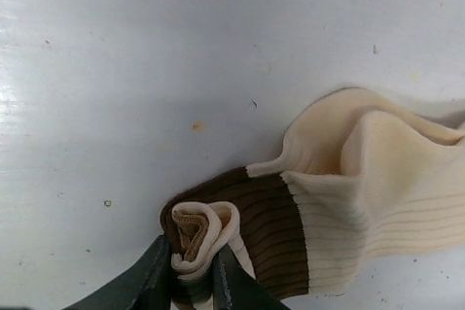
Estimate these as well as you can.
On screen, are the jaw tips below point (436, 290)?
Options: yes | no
no
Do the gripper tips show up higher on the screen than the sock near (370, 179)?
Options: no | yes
no
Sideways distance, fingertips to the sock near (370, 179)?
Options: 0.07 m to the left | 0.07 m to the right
0.07 m to the right
